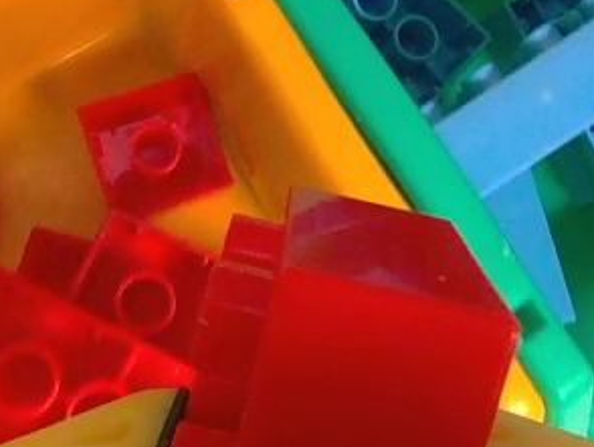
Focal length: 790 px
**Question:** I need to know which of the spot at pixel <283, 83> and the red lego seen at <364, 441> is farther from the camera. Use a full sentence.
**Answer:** Ranking the spot at pixel <283, 83> and the red lego seen at <364, 441> by depth, the farther comes out as the spot at pixel <283, 83>.

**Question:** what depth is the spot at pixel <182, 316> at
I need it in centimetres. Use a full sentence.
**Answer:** The estimated depth of the spot at pixel <182, 316> from the camera is 17.5 centimetres.

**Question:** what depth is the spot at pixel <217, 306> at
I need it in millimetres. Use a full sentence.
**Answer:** From the viewpoint of this photo, the spot at pixel <217, 306> is 75 millimetres away.

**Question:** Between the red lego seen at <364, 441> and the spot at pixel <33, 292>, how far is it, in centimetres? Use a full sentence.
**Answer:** The spot at pixel <33, 292> and the red lego seen at <364, 441> sit about 10.0 centimetres from each other.

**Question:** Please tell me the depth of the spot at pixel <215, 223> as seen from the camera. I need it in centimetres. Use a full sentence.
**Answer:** Relative to the camera, the spot at pixel <215, 223> sits at a depth of 22.4 centimetres.

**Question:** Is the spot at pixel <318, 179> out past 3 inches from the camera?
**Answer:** Yes

